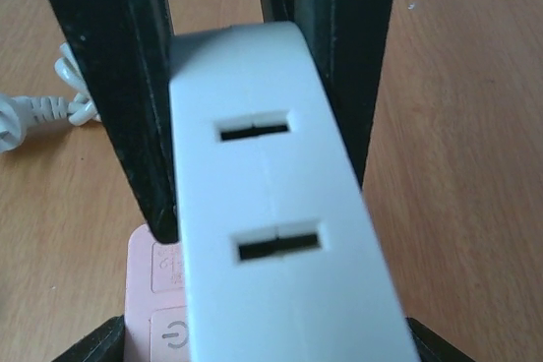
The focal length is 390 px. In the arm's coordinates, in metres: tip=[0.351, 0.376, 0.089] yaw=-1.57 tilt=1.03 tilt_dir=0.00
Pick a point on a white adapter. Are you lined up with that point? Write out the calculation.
White adapter: at (304, 352)
Going straight down, the gripper lands at: (263, 339)
Gap right in the image: about 0.003 m
Gap up in the image: about -0.017 m
Image right, in the arm's axes = (cos(yaw), sin(yaw)) = (cos(-1.57), sin(-1.57)) = (0.001, -1.000)
Image up, in the arm's axes = (-sin(yaw), cos(yaw)) = (1.000, 0.001)
Move = gap right * image right + gap up * image up = 0.003 * (0.001, -1.000) + (-0.017) * (1.000, 0.001) = (-0.017, -0.003) m
New position = tip + move = (0.351, 0.376) + (-0.017, -0.003) = (0.334, 0.373) m
Length of the move = sqrt((-0.017)^2 + (-0.003)^2) = 0.017 m
Lined up (within 0.02 m)? 0.017 < 0.02, so yes
